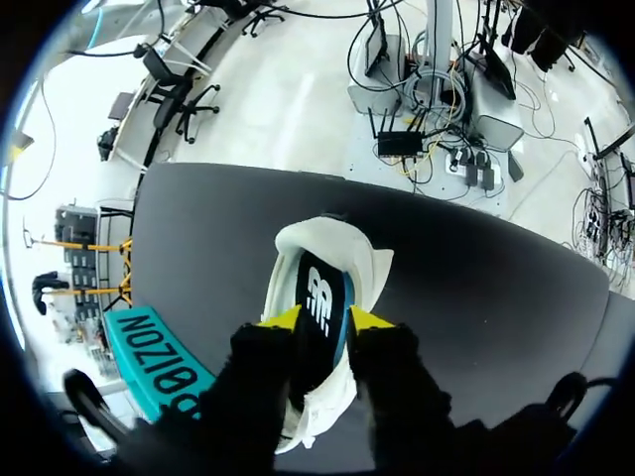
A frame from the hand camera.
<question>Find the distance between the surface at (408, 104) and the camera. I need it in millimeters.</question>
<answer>Roughly 759 mm</answer>
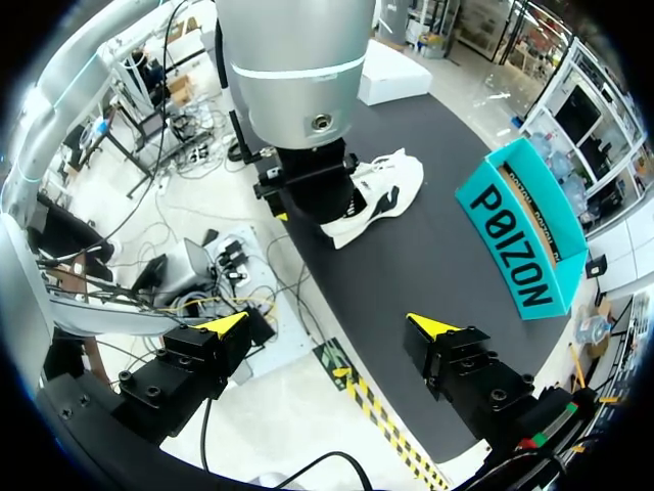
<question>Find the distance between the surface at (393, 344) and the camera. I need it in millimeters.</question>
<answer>Roughly 385 mm</answer>
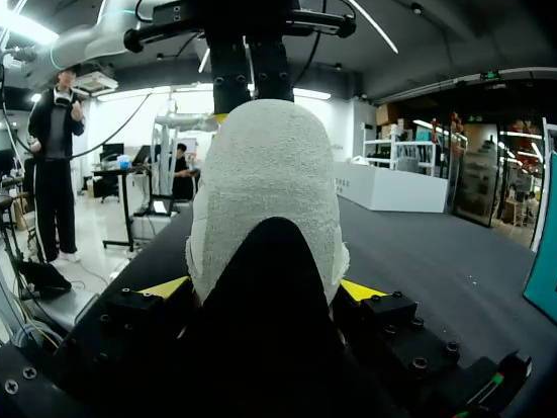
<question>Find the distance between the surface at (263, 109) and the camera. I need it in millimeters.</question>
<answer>Roughly 82 mm</answer>
